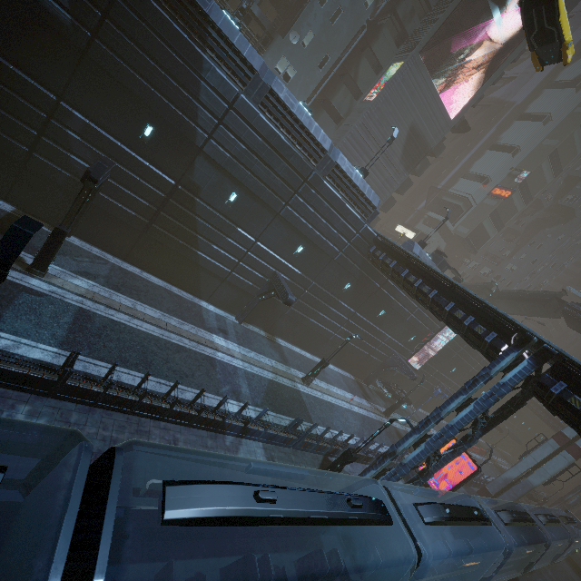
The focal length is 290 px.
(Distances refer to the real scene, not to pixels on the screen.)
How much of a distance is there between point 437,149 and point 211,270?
33.2 m

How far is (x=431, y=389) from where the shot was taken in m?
38.7

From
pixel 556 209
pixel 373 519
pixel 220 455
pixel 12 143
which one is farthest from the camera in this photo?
pixel 556 209

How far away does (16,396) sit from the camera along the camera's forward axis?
8562 mm

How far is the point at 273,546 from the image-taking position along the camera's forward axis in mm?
6891

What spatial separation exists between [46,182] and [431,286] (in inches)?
873

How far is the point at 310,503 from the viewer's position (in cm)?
583

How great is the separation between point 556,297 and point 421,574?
34.9 metres

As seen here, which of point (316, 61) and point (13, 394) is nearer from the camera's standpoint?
point (13, 394)

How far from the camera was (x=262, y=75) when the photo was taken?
1600 cm

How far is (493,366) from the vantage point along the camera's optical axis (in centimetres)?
1353

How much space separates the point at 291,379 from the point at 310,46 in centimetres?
2853

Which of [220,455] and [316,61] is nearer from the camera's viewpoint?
[220,455]

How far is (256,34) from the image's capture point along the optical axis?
24.9m

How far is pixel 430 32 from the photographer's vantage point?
2658 cm

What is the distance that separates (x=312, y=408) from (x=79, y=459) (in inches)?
689

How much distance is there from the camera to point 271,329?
81.8 ft

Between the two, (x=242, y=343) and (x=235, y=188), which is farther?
(x=242, y=343)

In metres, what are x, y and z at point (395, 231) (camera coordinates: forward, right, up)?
(57.84, 20.88, 11.84)

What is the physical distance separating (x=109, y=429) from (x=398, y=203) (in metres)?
63.2

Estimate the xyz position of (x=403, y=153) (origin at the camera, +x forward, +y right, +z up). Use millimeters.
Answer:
(32125, 12499, 15109)

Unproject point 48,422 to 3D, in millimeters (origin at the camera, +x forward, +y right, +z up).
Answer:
(8594, -7157, -3907)

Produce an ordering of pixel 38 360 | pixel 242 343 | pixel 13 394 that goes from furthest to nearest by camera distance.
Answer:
pixel 242 343 > pixel 38 360 > pixel 13 394
